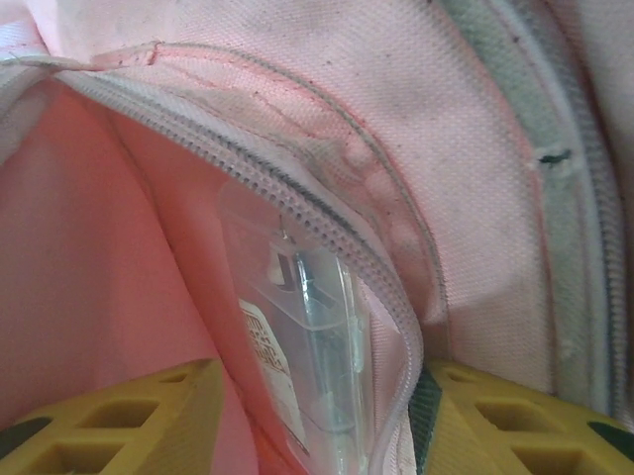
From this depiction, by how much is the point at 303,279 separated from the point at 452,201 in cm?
4.5

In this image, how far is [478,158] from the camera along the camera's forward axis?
0.213 feet

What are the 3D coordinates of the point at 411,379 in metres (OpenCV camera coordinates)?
(0.021, 0.031, 0.083)

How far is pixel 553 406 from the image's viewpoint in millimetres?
67

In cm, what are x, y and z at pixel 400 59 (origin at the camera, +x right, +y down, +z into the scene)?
(1.4, -2.9, 6.5)

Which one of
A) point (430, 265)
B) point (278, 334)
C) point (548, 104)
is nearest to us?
point (548, 104)

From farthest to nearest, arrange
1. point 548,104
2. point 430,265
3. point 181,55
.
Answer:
point 181,55, point 430,265, point 548,104

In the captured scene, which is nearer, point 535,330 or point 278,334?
point 535,330

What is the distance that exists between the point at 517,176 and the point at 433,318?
0.035 m

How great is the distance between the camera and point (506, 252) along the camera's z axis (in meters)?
0.068

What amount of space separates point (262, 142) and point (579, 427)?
7.3cm

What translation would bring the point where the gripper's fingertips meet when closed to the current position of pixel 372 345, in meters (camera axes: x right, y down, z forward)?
(0.014, -0.006, 0.004)

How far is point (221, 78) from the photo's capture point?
0.094 metres

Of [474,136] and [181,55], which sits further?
[181,55]

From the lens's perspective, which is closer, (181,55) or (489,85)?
(489,85)

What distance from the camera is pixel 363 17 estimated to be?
6.7cm

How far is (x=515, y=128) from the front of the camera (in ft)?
0.199

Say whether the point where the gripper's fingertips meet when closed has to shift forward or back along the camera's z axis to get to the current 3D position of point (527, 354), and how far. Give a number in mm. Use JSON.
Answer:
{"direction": "back", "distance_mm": 20}

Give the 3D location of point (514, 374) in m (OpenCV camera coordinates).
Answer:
(0.040, 0.028, 0.078)

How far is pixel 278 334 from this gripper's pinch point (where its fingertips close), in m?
0.032

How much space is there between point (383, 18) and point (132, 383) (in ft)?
0.267

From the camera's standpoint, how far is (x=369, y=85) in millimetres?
71

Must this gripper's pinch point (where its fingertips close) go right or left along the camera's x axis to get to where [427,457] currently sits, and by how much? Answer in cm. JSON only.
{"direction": "right", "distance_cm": 2.3}

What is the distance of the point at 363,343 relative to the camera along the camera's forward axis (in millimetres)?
100

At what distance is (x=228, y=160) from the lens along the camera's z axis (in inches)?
2.89

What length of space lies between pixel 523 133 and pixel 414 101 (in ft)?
0.060

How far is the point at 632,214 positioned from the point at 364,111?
0.157 ft
